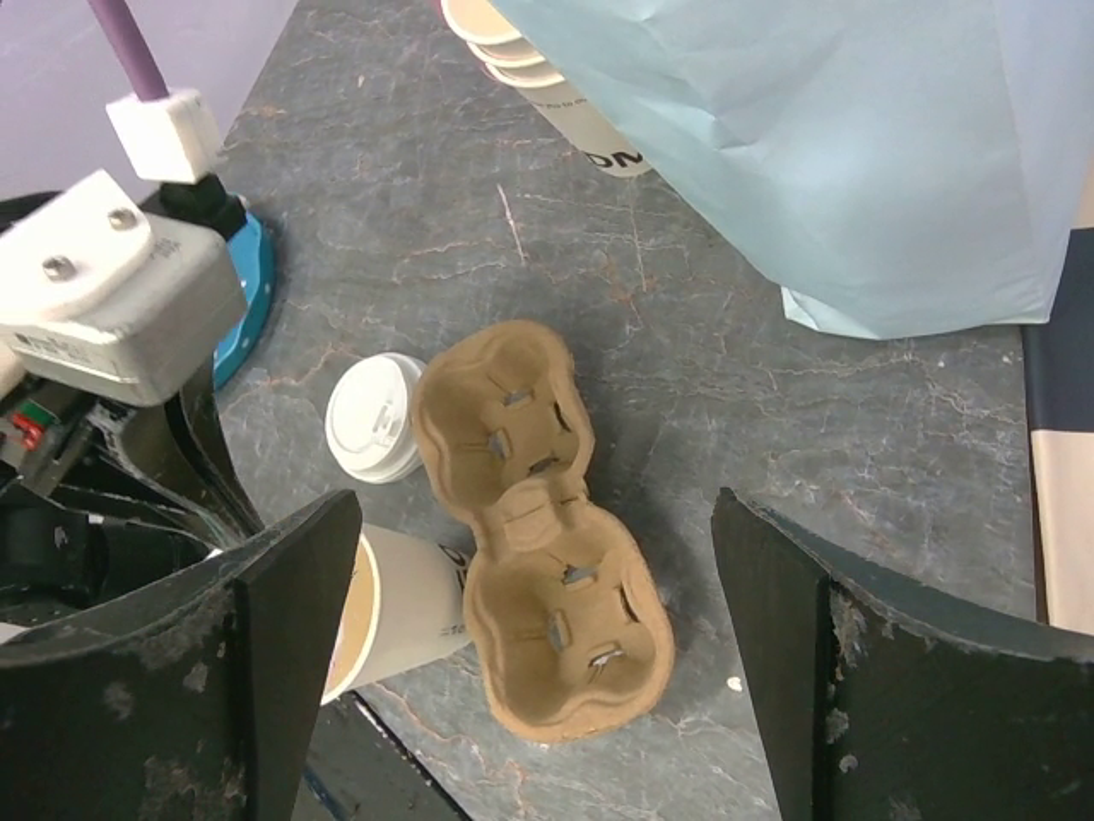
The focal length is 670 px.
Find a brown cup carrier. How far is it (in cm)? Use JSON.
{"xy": [568, 623], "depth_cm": 36.4}
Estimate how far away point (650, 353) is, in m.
0.380
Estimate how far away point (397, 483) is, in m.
0.446
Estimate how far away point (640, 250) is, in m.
0.398
